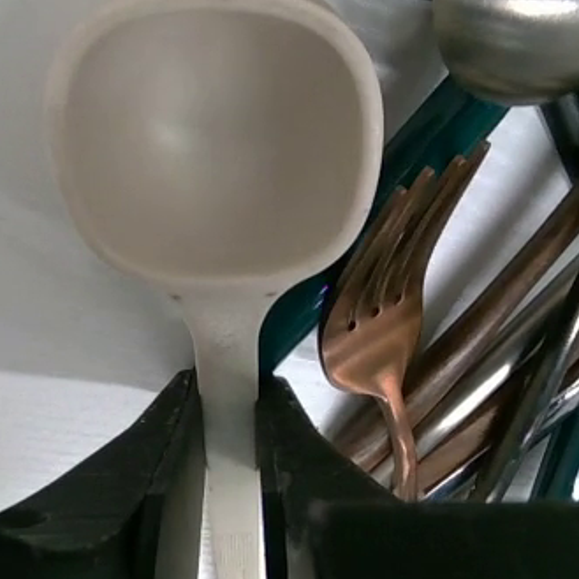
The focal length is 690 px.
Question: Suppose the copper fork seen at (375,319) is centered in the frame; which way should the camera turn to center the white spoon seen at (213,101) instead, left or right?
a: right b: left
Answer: b: left

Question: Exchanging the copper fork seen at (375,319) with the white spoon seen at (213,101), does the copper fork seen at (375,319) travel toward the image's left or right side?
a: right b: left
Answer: b: left

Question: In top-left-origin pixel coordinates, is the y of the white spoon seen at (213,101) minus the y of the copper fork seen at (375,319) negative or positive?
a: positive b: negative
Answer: b: negative

